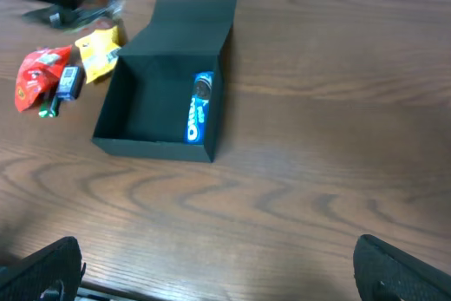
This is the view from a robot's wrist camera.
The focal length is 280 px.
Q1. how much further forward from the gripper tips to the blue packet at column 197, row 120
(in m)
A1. About 0.403 m.

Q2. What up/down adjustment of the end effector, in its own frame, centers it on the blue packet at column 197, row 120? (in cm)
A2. You'd move 7.9 cm down.

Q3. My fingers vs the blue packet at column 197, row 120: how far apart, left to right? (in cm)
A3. 3.1 cm to the left, approximately.

